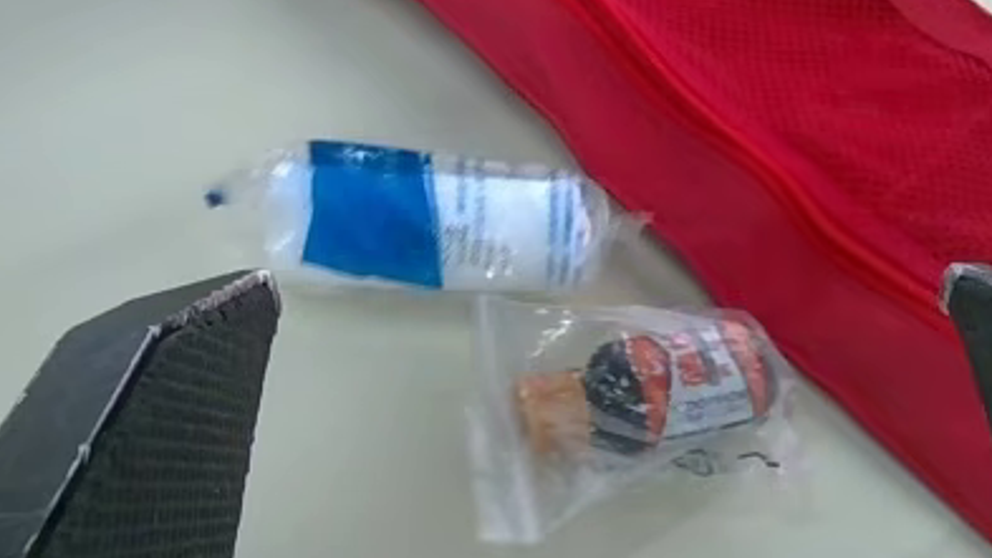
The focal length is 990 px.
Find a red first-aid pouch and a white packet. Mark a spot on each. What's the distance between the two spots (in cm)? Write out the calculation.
Red first-aid pouch: at (821, 122), depth ~ 29.8 cm
White packet: at (596, 400), depth ~ 23.0 cm
Offset across the image ~ 10.5 cm
Depth offset = 29.8 - 23.0 = 6.8 cm
Distance = sqrt(offset across the image**2 + depth offset**2) = sqrt(10.5**2 + 6.8**2) = 12.5 cm
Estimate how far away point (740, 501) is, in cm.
23.2
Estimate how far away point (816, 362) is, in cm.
25.3
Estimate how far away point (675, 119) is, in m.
0.293
